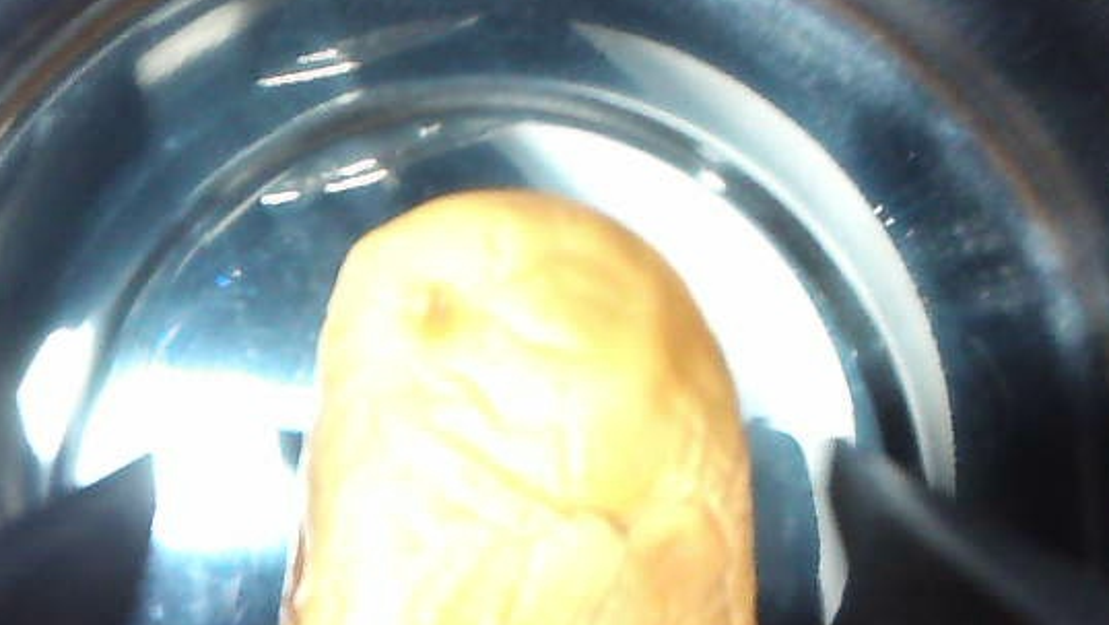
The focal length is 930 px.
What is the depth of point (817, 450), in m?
0.141
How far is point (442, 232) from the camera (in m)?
0.099
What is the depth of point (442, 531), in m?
0.085
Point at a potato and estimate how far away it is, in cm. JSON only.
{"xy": [522, 568], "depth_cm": 8.4}
